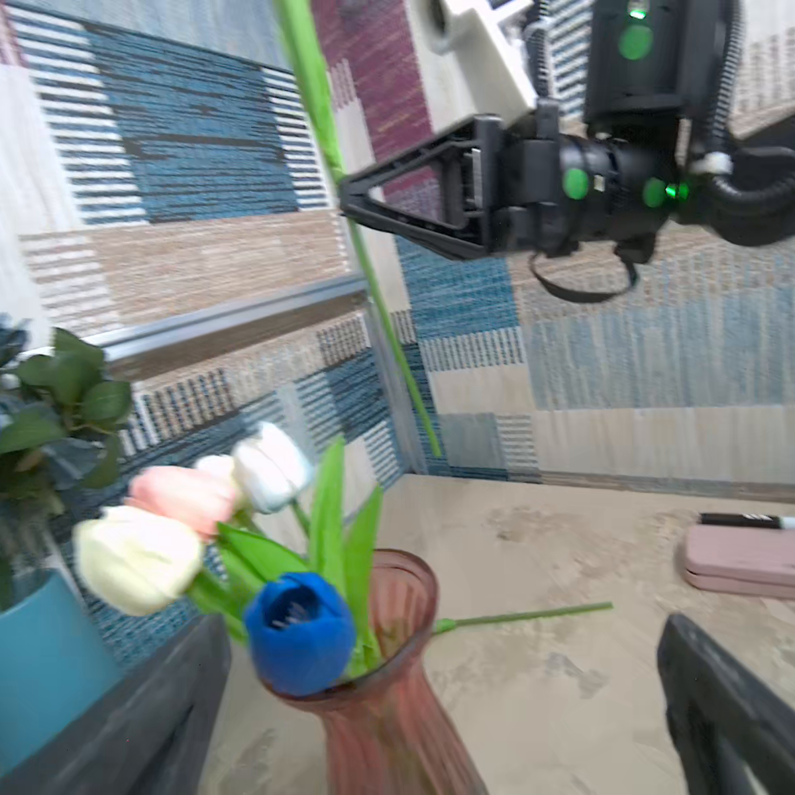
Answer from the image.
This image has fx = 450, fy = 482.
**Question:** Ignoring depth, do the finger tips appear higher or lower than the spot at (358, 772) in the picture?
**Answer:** Higher.

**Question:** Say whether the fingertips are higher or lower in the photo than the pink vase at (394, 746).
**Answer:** Higher.

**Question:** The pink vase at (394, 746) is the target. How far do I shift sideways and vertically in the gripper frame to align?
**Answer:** 2.0 cm left, 16.7 cm down.

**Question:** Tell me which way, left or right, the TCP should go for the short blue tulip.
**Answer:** Left.

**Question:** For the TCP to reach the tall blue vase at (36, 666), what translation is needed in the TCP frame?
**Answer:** 30.3 cm left, 24.5 cm down, 15.5 cm forward.

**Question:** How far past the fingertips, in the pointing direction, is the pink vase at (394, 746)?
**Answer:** 6.3 cm.

